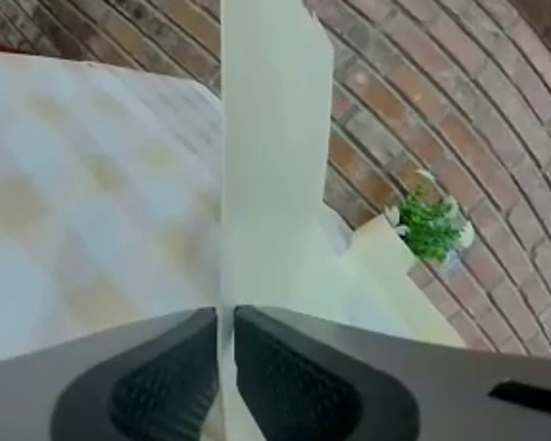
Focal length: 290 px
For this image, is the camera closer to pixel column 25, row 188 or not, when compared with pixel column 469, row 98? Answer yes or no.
yes
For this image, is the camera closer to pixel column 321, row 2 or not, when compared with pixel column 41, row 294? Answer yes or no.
no
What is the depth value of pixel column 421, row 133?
50.6 centimeters
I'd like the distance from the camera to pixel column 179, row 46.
49.4 centimeters
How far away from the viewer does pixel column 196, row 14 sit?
46.6 centimeters
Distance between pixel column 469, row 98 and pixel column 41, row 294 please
64.2 centimeters
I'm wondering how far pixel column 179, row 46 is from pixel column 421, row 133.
49.9 centimeters
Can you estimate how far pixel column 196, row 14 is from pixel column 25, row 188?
52.0 centimeters
